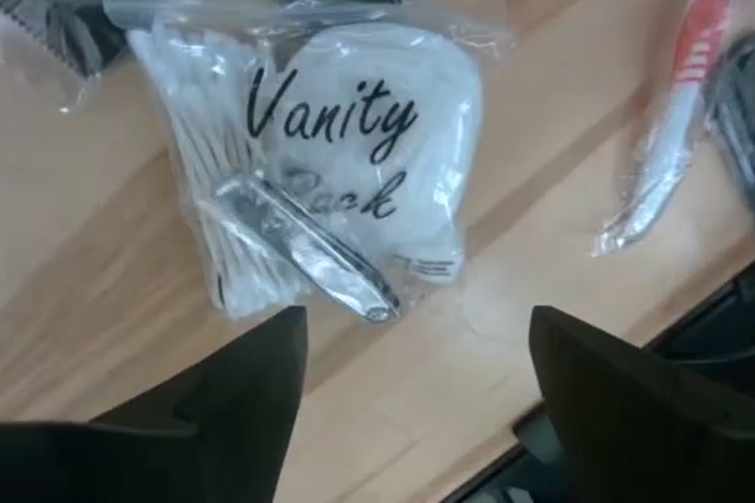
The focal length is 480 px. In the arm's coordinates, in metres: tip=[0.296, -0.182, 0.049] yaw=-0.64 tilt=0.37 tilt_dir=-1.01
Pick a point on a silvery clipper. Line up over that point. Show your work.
Silvery clipper: pixel (307, 247)
Where the gripper would land: (365, 239)
Offset right in the image ≈ -0.017 m
Offset up in the image ≈ -0.002 m
Image right, in the arm's axes = (cos(yaw), sin(yaw)) = (cos(-0.64), sin(-0.64)) = (0.802, -0.597)
Image up, in the arm's axes = (-sin(yaw), cos(yaw)) = (0.597, 0.802)
Move = offset right × image right + offset up × image up = -0.017 × (0.802, -0.597) + (-0.002) × (0.597, 0.802) = (-0.015, 0.009) m
Goal = tip + move = (0.296, -0.182) + (-0.015, 0.009) = (0.281, -0.173) m
Distance to move = √((-0.015)² + 0.009²) = 0.017 m
Lined up before the move (within 0.02 m)? 0.017 < 0.02, so yes
